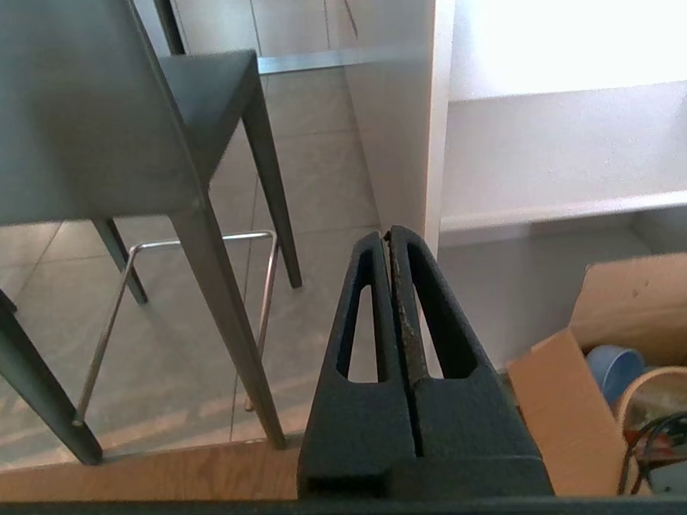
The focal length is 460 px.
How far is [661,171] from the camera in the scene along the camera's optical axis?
59.3 centimetres

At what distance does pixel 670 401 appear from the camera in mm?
691

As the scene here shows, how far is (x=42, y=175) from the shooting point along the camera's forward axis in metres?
0.46

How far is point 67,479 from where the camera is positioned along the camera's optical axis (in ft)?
2.71

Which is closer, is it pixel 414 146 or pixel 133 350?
pixel 414 146

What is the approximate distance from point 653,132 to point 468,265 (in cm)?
41.0

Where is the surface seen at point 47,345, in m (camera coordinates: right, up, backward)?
(-0.678, -0.201, -1.063)

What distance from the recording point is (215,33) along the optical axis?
2.06 m

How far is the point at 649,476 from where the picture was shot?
551 millimetres

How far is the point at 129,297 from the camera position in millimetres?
1156

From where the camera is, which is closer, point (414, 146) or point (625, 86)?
point (414, 146)

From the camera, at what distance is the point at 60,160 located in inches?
17.72

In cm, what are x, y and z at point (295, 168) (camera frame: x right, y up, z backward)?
(-15.8, 29.6, -154.3)

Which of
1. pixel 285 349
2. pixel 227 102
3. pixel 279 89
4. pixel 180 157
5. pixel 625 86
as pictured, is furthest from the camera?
pixel 279 89

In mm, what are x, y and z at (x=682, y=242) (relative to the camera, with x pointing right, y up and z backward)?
(662, 29, -877)

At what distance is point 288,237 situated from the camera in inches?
40.47

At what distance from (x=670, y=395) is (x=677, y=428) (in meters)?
0.05

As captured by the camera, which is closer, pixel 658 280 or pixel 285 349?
pixel 658 280

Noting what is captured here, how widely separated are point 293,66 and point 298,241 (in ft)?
4.15

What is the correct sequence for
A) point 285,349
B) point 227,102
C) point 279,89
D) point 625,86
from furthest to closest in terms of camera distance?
point 279,89
point 285,349
point 625,86
point 227,102

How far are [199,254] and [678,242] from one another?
0.90 metres

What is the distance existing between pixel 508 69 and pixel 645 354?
1.777ft

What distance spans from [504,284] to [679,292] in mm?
302
